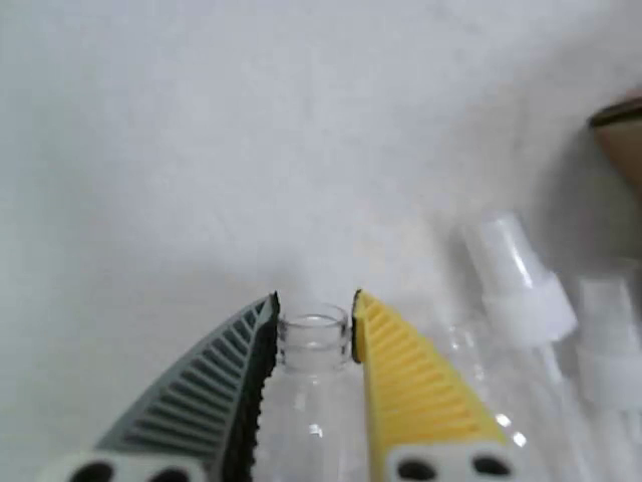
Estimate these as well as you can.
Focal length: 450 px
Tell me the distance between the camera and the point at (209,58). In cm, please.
15.4 cm

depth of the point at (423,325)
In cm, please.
15.7 cm

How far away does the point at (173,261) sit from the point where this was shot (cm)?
16.8 cm

